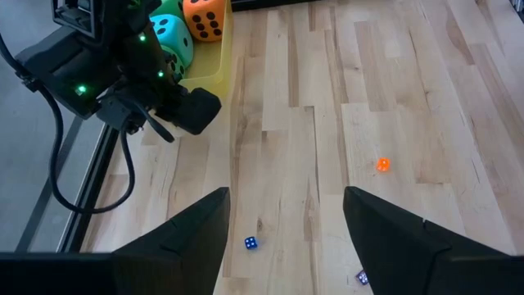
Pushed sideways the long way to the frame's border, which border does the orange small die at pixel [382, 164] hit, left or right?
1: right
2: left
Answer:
2: left
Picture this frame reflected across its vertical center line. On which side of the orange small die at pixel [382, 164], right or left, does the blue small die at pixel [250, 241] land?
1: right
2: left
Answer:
1: right
